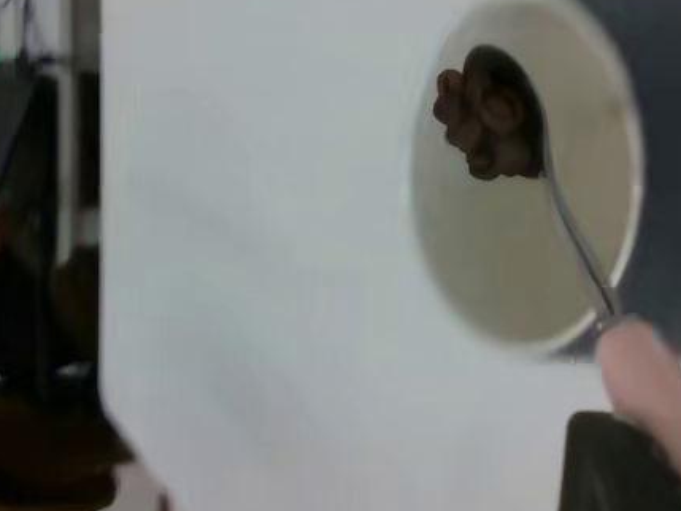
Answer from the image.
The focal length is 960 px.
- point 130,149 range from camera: 69.3 centimeters
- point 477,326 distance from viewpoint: 21.5 centimeters
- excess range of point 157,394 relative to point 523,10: 48.8 centimeters
